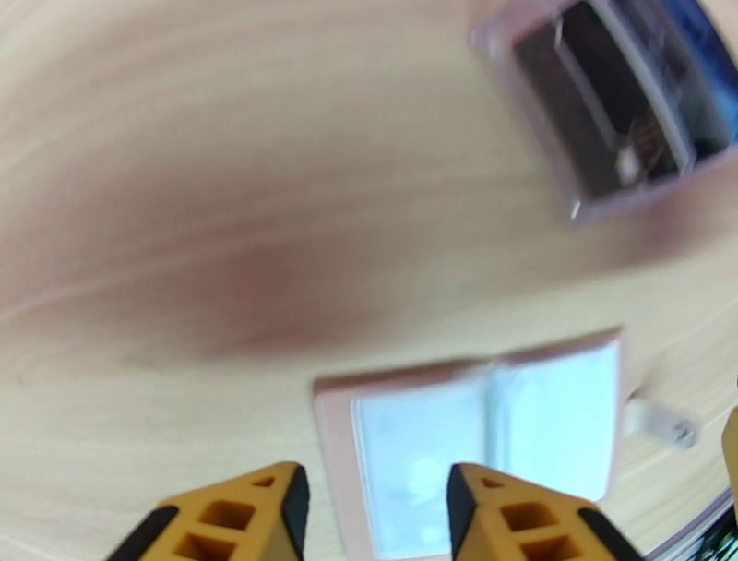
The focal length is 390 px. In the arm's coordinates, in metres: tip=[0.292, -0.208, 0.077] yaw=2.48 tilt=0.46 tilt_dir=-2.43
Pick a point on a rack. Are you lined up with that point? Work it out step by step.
Rack: pixel (637, 187)
Where the gripper would land: (360, 396)
Gap right in the picture ≈ 0.116 m
Gap up in the picture ≈ 0.089 m
Picture right, in the arm's axes = (cos(yaw), sin(yaw)) = (cos(2.48), sin(2.48)) = (-0.789, 0.614)
Picture up, in the arm's axes = (-sin(yaw), cos(yaw)) = (-0.614, -0.789)
Move = gap right * picture right + gap up * picture up = 0.116 * (-0.789, 0.614) + 0.089 * (-0.614, -0.789) = (-0.146, 0.001) m
Target = tip + move = (0.292, -0.208) + (-0.146, 0.001) = (0.146, -0.207) m
Distance to move = sqrt((-0.146)^2 + 0.001^2) = 0.146 m
Lined up (within 0.02 m)? 0.146 >= 0.02, so no
